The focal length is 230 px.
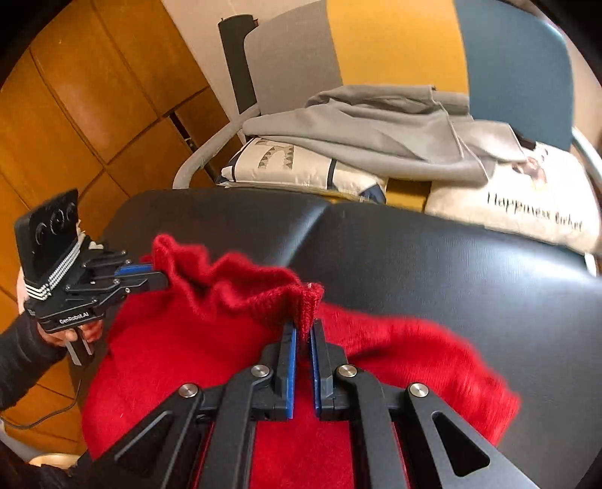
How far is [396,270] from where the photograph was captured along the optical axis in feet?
0.685

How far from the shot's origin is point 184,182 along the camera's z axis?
2.036ft

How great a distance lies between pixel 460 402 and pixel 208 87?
5.293 ft

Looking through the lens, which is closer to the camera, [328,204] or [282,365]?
[282,365]

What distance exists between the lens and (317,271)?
23.9cm

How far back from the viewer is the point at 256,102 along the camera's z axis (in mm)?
807

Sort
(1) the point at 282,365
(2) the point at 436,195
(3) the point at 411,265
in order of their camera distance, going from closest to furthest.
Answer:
(1) the point at 282,365, (3) the point at 411,265, (2) the point at 436,195

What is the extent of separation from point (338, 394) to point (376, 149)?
0.499 meters

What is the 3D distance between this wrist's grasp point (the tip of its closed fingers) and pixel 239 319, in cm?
5.7

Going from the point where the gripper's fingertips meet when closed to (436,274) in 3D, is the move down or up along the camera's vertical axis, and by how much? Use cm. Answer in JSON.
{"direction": "up", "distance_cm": 2.6}

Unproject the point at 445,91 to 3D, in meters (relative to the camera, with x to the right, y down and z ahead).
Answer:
(0.376, -0.443, 0.385)

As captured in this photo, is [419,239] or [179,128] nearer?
[419,239]

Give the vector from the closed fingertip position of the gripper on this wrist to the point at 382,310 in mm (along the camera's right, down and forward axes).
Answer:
(72, 5, 63)

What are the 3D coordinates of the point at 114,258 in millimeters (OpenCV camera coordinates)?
(-211, -5, 201)

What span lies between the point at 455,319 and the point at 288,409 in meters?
0.170

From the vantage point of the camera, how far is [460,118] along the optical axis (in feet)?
1.275

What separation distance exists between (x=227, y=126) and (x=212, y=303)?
77.5 cm

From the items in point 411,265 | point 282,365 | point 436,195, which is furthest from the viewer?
point 436,195

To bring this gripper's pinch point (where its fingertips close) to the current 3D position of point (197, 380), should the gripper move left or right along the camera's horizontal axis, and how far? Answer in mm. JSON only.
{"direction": "left", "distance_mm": 82}

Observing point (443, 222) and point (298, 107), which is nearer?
point (443, 222)

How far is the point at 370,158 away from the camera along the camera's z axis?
448mm

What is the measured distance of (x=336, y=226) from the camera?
0.264 metres

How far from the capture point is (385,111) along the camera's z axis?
0.460 meters

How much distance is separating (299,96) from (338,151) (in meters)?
0.372

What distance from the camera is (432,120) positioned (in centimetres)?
42.0

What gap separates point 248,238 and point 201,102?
1.258m

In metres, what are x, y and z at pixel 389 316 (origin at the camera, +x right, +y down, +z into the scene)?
(0.078, 0.047, 0.187)
